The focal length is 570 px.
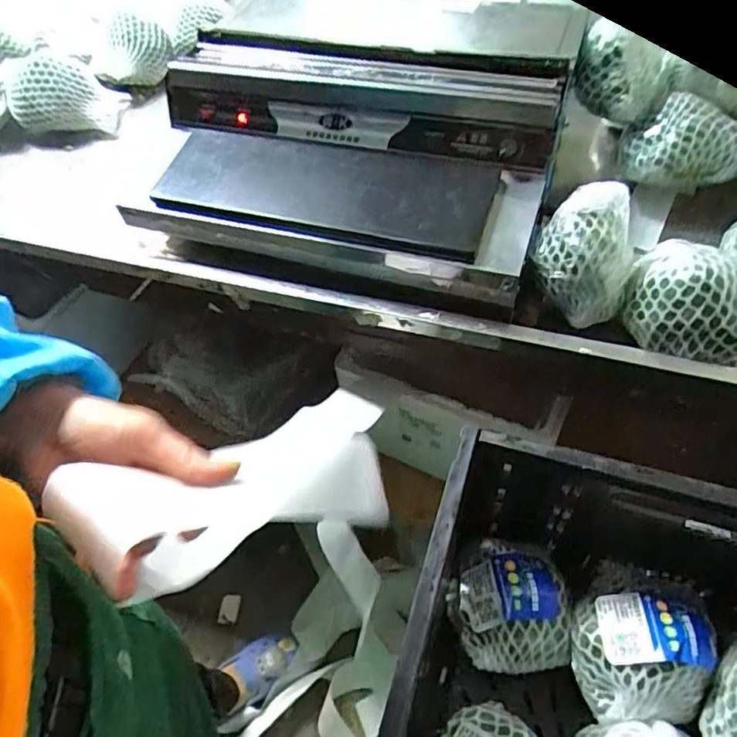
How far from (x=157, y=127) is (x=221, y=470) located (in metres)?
0.882

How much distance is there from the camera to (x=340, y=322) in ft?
2.222

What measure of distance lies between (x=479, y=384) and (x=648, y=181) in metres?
0.372

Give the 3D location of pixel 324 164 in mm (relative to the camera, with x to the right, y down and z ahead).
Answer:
(-56, -256, 710)

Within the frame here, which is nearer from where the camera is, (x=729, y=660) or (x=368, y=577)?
(x=729, y=660)

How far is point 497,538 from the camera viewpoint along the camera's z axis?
609mm

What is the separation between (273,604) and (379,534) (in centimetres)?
27.7

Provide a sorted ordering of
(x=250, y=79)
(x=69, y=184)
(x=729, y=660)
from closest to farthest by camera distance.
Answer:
(x=729, y=660), (x=250, y=79), (x=69, y=184)

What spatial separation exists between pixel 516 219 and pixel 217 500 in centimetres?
46.4

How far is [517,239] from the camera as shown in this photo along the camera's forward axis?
0.607 meters

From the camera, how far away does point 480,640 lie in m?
0.536

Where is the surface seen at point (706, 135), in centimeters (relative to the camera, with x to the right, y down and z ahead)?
(42.8, -29.5, 71.8)

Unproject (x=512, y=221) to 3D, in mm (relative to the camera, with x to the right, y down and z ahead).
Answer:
(160, -163, 629)

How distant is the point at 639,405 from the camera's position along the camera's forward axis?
602 millimetres

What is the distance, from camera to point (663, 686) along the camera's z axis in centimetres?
49.4

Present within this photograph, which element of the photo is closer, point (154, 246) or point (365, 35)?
point (154, 246)

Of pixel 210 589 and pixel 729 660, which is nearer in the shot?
pixel 729 660

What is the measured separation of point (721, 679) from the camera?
0.495 m

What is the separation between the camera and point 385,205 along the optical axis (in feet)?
2.180

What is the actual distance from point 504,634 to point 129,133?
0.975 metres

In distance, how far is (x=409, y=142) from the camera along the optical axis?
0.712m

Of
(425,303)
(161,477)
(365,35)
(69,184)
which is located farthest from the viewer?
(365,35)

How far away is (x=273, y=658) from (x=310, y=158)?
3.052 feet
